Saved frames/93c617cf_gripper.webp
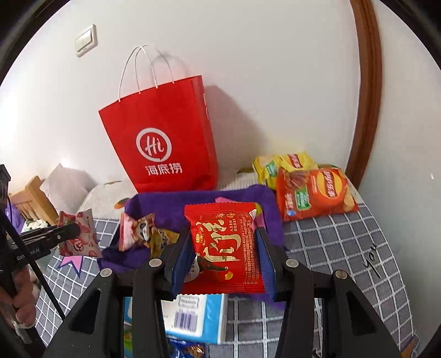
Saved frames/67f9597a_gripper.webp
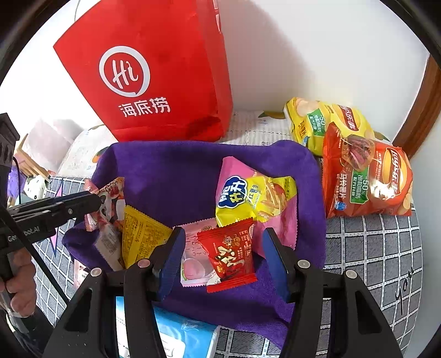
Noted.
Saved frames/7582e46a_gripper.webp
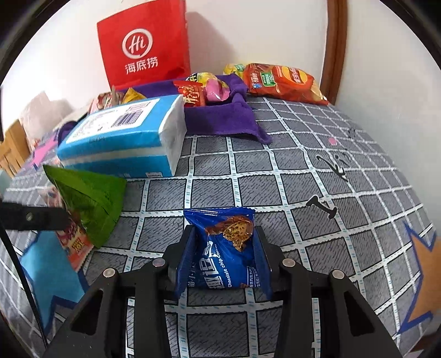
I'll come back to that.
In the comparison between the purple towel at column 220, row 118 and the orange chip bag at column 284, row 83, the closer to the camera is the purple towel.
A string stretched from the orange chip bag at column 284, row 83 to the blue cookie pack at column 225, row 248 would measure 34.7 centimeters.
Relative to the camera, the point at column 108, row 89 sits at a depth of 41.5 centimeters.
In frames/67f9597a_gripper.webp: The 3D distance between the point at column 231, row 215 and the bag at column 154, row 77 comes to 18.6 centimeters.
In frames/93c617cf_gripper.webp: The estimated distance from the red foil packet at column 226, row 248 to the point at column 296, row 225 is 25.8 centimeters.
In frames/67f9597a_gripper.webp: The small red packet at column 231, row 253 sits 14.6 centimeters from the camera.
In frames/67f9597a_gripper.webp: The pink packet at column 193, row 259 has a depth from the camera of 16.8 centimeters.
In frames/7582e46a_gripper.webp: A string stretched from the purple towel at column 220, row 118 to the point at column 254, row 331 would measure 21.3 centimeters.
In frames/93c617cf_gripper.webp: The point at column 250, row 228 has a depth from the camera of 11.1 centimeters.
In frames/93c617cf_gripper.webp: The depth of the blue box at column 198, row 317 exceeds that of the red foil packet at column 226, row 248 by 6.3 centimeters.
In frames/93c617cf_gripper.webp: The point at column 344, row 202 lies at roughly 29.8 centimeters from the camera.
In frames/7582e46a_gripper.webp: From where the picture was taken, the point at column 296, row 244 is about 11.0 centimeters away.
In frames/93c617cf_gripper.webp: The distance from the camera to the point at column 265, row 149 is 47.3 centimeters.
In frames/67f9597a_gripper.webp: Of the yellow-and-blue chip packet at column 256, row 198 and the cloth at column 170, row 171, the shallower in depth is the yellow-and-blue chip packet.
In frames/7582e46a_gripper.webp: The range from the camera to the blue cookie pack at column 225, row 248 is 10.1 centimeters.
